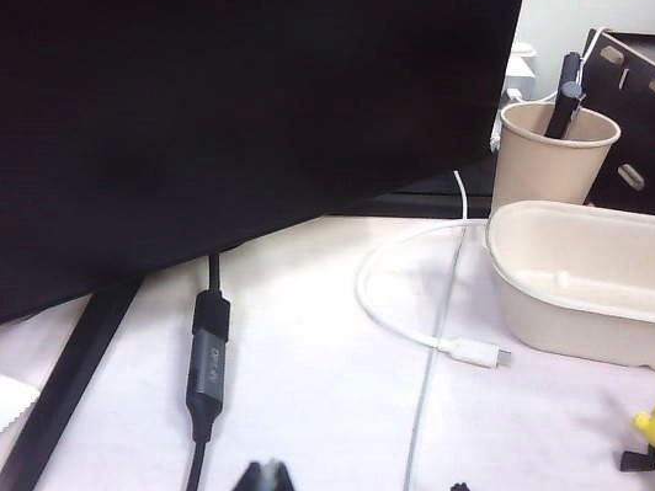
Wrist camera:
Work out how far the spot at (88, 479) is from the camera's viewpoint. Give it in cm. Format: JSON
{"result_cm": 23.8}
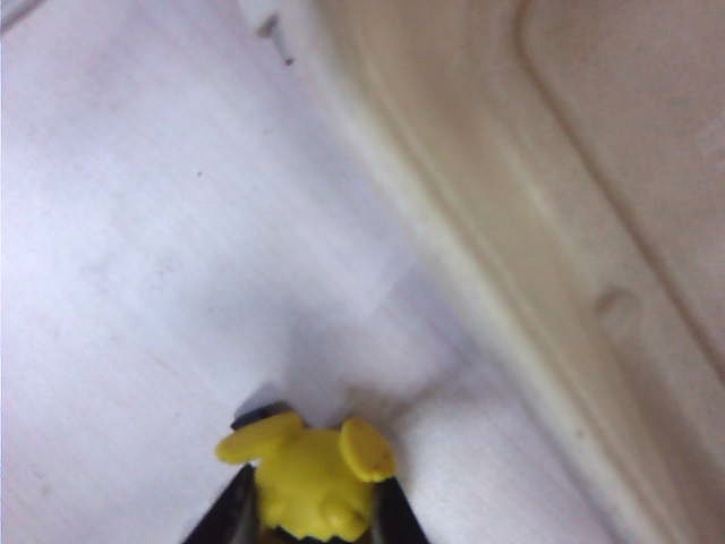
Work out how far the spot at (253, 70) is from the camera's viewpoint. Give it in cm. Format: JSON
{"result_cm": 10.1}
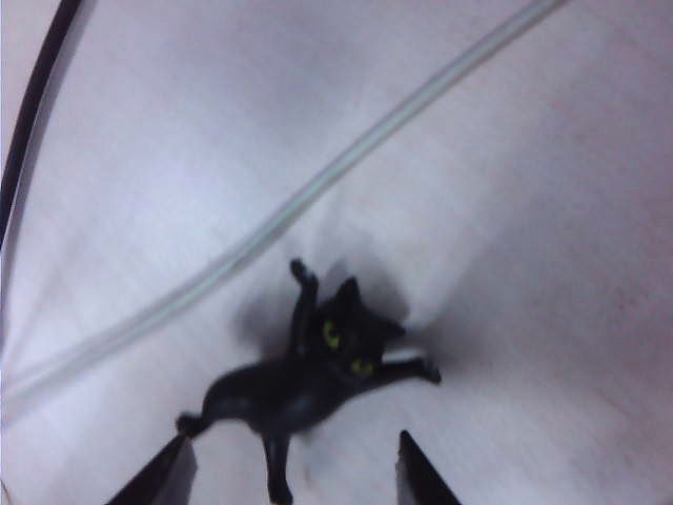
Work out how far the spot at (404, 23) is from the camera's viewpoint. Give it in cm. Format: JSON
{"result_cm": 10.5}
